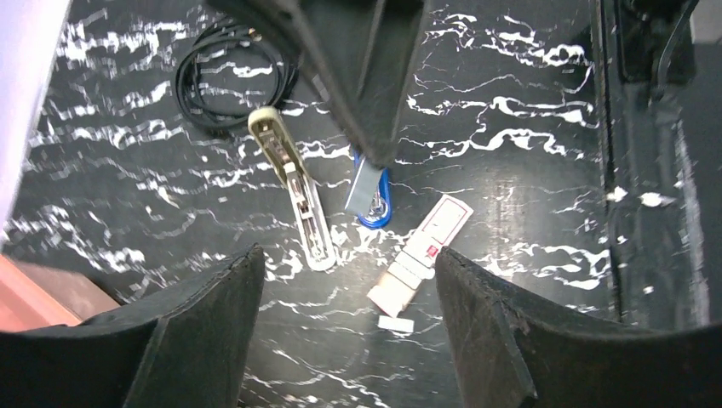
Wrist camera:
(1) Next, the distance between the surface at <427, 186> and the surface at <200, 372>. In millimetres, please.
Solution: 337 mm.
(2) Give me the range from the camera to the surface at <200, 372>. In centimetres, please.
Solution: 8.9 cm.
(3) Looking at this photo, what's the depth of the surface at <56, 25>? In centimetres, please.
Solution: 53.0 cm.
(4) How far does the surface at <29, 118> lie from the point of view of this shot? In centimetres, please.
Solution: 49.5 cm.
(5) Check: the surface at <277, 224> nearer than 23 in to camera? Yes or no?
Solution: Yes.
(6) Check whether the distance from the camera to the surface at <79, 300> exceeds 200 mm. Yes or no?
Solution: Yes.
